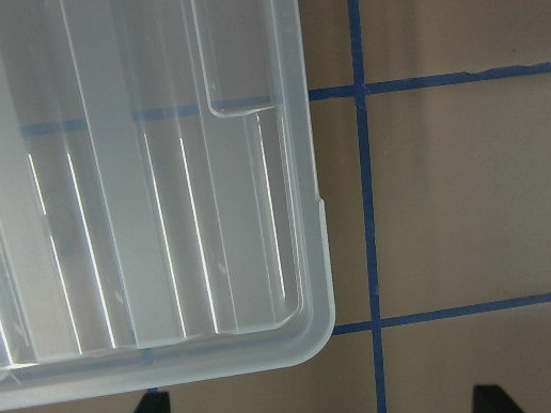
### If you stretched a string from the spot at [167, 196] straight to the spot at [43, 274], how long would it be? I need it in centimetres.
13.8 centimeters

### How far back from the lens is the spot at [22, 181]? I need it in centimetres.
45.0 centimeters

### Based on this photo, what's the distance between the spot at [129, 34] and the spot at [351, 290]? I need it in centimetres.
31.8 centimeters

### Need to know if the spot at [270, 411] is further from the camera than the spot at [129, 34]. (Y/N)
Y

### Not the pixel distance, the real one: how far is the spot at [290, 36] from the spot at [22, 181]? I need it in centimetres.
29.6 centimeters

